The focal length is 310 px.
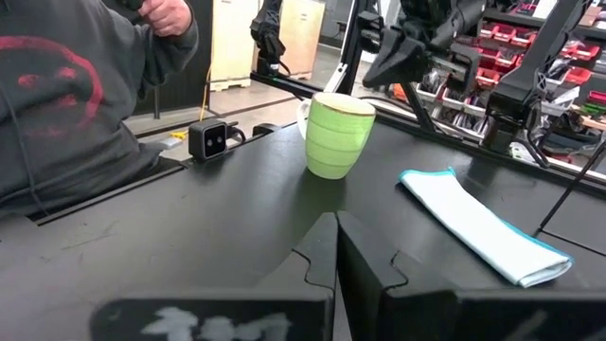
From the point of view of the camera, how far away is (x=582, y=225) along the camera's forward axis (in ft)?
1.48

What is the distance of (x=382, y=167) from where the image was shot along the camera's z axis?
514mm

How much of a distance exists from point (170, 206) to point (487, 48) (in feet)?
7.65

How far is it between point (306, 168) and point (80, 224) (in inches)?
11.12

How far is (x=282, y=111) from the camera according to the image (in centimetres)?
331.1

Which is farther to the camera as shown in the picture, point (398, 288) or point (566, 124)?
point (566, 124)

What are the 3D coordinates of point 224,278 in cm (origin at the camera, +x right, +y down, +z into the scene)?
(-6.8, 9.1, 26.1)

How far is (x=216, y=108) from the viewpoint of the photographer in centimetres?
297.5

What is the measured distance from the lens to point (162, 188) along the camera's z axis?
35.6cm

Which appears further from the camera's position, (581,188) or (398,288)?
(581,188)

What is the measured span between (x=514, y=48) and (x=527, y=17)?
0.20 meters

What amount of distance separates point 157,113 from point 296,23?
2.03m

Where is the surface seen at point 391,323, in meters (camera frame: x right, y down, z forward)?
(0.015, 0.026, 0.052)

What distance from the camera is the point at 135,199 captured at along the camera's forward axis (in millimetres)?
331

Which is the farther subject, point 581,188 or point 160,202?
point 581,188

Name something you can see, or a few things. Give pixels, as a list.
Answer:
- grey hoodie [67, 105]

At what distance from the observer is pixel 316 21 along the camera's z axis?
3.92 metres

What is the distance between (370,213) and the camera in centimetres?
38.6
